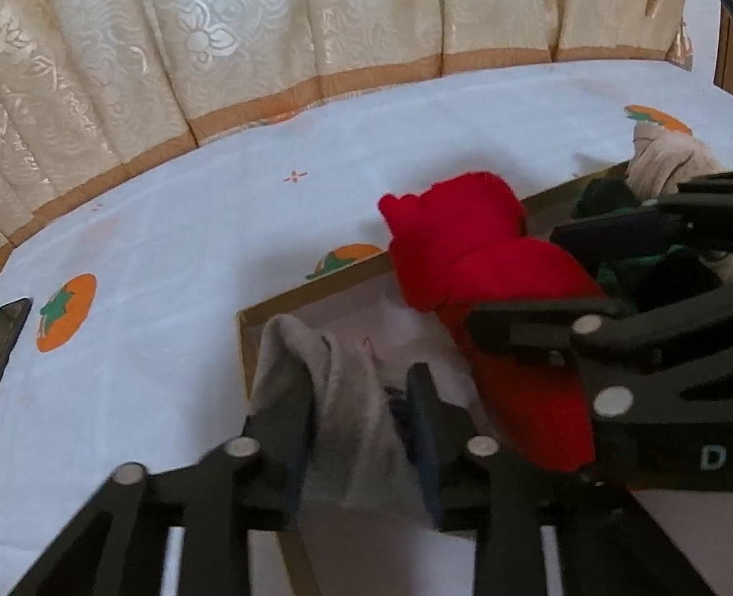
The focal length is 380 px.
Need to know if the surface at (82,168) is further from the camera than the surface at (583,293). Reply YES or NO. YES
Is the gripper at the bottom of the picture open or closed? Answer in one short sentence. Its jaws are partly open, with fabric between them.
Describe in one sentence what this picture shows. Black gripper jaws reach over a shallow box of rolled cloth items, including a bright red one, on a white tablecloth with orange fruit designs.
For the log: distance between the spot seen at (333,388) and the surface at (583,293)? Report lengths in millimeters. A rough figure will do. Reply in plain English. The estimated distance from the surface at (583,293) to the spot seen at (333,388) is 89 millimetres.
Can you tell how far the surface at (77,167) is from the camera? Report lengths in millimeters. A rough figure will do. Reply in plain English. In this image, the depth of the surface at (77,167) is roughly 341 millimetres.
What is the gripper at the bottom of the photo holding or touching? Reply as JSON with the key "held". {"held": "grey cloth"}
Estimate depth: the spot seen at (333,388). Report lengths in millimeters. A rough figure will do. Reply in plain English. The estimated depth of the spot seen at (333,388) from the camera is 110 millimetres.
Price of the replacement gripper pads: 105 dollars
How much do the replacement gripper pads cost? 105 dollars
